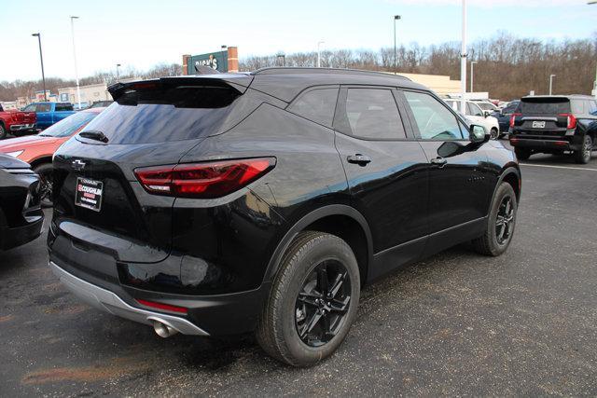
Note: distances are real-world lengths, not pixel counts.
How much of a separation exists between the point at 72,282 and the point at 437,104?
10.4ft

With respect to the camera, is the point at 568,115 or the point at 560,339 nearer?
the point at 560,339

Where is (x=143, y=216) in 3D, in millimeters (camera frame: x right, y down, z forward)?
(-794, 91, 2373)

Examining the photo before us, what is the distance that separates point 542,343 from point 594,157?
13.6 meters

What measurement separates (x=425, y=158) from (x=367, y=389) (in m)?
1.78

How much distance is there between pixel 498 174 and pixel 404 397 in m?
2.79

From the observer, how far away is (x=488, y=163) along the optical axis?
4379 mm

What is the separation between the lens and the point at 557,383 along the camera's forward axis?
264 centimetres

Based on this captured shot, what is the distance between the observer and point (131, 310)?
2404mm

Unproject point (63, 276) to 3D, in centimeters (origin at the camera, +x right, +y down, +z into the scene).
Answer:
(-140, 46, 277)

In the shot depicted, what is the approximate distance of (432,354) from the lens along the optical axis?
2.94 metres

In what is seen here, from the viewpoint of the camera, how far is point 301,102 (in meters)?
2.88

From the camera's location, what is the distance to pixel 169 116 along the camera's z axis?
2645mm

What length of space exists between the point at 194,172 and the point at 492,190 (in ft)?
10.6

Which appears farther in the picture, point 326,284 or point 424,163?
point 424,163

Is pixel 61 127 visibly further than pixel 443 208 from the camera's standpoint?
Yes

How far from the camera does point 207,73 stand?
10.2ft

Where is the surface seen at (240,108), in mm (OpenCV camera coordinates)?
(-324, -503, 2578)

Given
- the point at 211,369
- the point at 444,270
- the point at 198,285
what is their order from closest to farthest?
the point at 198,285 < the point at 211,369 < the point at 444,270

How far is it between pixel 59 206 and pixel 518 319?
3296mm

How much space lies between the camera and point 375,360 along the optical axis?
9.50ft

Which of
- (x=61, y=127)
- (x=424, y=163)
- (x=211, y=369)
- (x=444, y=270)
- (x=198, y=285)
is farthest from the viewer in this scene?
(x=61, y=127)

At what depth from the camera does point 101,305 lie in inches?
101
